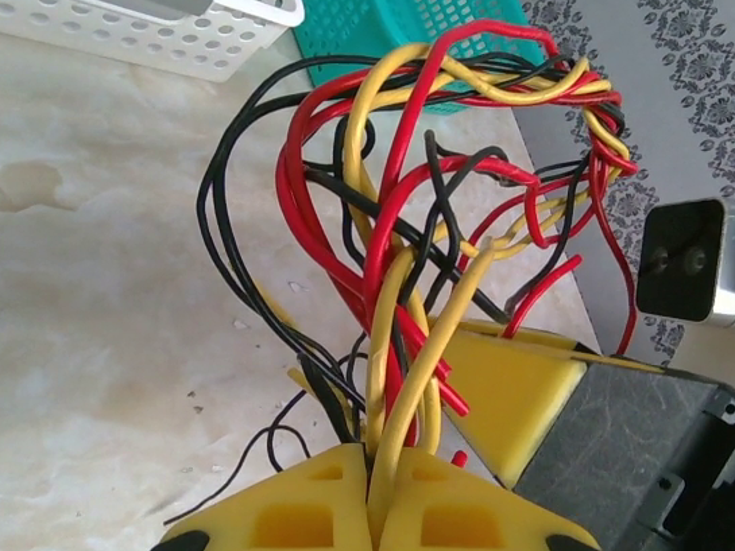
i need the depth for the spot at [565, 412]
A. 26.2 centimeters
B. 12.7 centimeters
B. 12.7 centimeters
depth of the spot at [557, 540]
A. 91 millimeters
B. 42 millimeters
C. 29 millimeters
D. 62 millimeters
D. 62 millimeters
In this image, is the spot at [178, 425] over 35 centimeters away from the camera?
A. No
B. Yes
A. No
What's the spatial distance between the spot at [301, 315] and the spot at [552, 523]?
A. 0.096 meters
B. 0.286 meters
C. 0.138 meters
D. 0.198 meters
B. 0.286 meters
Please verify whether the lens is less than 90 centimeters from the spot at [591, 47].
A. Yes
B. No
A. Yes
